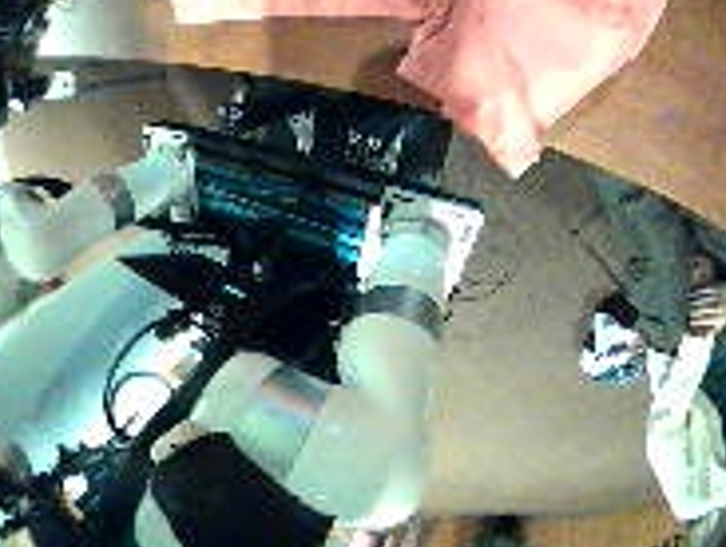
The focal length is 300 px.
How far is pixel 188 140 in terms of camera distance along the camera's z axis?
0.415 m

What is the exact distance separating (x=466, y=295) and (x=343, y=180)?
1084mm

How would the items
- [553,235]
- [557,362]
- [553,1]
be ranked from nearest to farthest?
[553,1] → [553,235] → [557,362]

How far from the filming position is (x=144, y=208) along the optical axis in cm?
39.8

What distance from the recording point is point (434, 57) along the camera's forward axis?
0.722ft

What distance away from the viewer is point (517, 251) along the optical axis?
1139 mm

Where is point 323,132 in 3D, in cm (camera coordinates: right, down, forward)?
(-10.2, -37.8, 74.5)

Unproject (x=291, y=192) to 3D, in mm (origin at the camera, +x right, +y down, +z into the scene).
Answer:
(-106, -119, 427)

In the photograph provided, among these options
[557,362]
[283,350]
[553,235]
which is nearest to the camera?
[283,350]

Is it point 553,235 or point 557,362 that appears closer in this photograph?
point 553,235

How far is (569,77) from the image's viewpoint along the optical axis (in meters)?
0.203

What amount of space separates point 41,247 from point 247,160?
329 mm

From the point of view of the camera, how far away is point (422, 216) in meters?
0.382

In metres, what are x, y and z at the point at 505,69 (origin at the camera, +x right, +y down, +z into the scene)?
(0.137, -0.171, 0.216)

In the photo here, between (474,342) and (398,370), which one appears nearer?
(398,370)

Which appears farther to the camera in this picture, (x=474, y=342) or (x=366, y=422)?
(x=474, y=342)

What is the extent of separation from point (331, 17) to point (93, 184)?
41.5cm

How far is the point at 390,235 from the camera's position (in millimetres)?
396

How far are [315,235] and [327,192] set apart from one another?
0.268 ft

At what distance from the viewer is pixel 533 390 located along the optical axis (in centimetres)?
158.7

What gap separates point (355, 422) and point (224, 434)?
8.7cm

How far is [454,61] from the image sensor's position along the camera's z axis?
0.221 m

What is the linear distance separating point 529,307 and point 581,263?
29.0 cm
